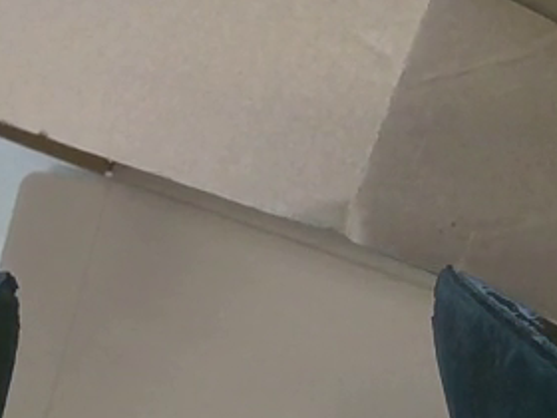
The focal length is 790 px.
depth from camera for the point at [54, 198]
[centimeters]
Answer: Estimated at 46.7 cm.
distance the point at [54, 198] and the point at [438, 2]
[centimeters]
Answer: approx 35.7 cm
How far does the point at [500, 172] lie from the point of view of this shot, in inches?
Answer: It's about 6.4 in away.
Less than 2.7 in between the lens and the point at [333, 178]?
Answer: no
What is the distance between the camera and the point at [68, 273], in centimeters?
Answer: The camera is 45.2 cm from the point at [68, 273].
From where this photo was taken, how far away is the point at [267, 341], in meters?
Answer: Around 0.373 m.
